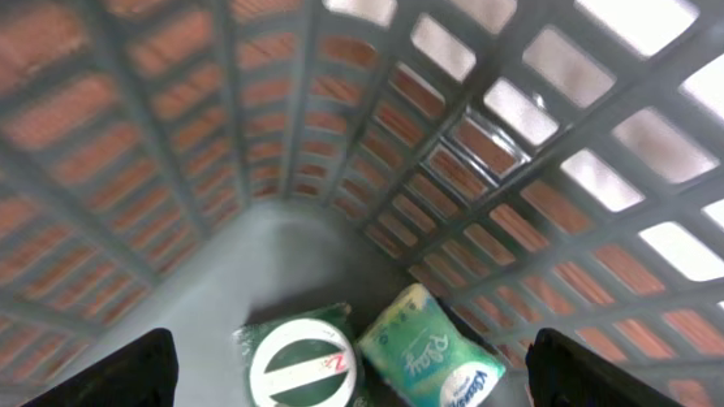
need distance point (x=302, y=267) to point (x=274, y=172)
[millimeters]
Approximately 70 millimeters
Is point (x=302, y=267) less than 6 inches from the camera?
No
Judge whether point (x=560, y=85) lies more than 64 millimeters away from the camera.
Yes
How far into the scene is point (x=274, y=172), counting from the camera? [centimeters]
Approximately 24.6 centimeters
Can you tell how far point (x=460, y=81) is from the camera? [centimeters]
Approximately 14.1 centimeters
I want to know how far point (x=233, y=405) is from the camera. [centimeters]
Approximately 24.3 centimeters
